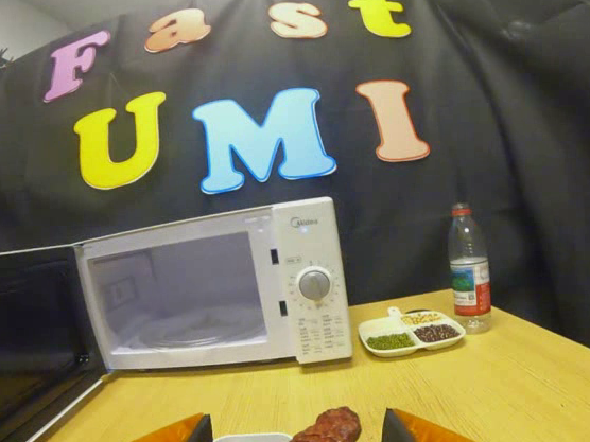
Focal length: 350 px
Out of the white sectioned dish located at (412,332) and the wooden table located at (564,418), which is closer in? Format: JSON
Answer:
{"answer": "wooden table"}
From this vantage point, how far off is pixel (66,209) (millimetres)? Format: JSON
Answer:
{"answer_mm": 878}
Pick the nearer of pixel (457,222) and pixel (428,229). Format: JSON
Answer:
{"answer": "pixel (457,222)"}
